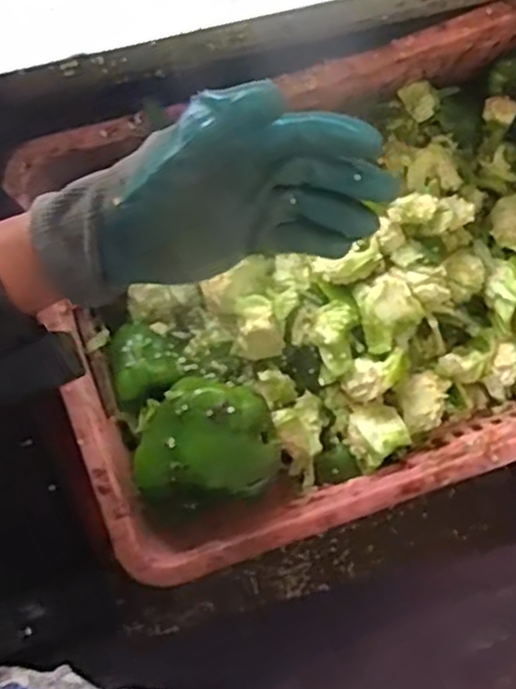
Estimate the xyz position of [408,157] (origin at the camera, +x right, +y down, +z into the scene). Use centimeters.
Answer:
(12.5, -15.6, 57.2)

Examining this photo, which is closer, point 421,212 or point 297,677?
point 297,677

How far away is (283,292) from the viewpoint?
0.569 m

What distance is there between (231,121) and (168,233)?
0.248 ft

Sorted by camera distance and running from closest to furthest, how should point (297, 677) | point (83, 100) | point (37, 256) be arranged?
1. point (37, 256)
2. point (297, 677)
3. point (83, 100)

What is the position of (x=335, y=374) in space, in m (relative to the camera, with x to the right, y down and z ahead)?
(0.062, 0.020, 0.564)

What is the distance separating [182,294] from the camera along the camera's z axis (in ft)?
1.968

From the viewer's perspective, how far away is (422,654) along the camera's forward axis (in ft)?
1.335

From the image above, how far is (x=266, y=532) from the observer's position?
0.566m

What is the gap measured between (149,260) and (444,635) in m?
0.261

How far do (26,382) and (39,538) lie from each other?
5.70 inches

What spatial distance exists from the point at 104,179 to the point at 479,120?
1.295ft

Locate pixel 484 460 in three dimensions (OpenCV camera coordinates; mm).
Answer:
(175, 86, 552)

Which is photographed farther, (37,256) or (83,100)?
(83,100)

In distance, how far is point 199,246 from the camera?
0.426 meters

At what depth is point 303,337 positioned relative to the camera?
0.574 metres

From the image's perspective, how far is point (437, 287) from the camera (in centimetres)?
57.8

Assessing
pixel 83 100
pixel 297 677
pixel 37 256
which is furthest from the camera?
pixel 83 100

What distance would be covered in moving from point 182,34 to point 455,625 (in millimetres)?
411

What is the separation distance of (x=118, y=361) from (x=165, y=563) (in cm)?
15.5

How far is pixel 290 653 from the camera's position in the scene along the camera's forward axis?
0.477 m

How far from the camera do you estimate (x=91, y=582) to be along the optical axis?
540 mm
